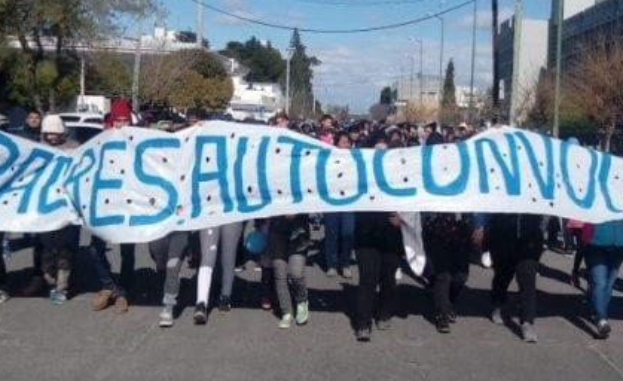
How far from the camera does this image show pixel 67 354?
313 inches

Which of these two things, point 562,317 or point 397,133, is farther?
point 397,133

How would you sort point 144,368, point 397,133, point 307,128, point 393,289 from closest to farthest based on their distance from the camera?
point 144,368 → point 393,289 → point 397,133 → point 307,128

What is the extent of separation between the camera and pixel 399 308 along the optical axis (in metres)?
10.1

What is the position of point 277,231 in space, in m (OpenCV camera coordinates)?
(-0.32, 0.38, 9.13)

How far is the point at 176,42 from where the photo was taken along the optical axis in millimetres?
79343

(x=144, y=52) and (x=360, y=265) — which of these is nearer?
(x=360, y=265)

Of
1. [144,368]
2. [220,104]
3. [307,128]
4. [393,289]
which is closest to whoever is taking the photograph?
[144,368]

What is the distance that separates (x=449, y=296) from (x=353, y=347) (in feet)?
6.35

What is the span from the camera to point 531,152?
9403 millimetres

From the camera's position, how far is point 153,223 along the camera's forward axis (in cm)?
934

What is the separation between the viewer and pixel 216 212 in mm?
9260

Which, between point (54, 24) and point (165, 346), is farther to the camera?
point (54, 24)

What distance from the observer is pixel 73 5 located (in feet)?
93.7

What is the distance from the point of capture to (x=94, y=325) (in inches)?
355

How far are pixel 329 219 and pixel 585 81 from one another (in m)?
30.1

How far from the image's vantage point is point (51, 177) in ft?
32.5

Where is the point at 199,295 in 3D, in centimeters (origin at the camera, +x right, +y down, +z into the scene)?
(-104, 98, 916)

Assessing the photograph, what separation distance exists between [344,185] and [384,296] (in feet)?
3.68

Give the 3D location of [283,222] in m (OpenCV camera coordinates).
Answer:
(-0.26, 0.30, 9.12)

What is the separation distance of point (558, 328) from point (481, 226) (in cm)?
132

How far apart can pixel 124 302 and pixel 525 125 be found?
139 ft

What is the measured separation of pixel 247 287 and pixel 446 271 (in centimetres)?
278
